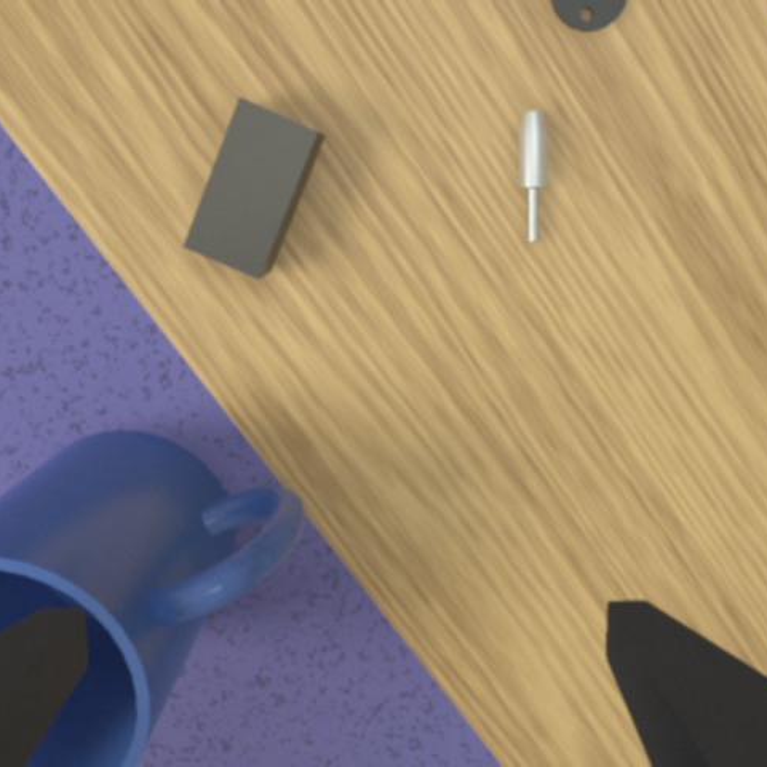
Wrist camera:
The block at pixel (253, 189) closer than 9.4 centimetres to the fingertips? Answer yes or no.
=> No.
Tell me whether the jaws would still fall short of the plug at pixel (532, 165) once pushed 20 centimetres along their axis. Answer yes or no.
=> No.
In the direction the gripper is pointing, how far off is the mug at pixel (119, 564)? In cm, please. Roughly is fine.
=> 7 centimetres.
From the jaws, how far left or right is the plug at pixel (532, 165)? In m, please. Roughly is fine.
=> Right: 0.05 metres.
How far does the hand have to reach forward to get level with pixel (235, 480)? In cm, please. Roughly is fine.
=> 15 centimetres.
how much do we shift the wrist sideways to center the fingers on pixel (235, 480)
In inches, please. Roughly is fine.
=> Left: 2 inches.
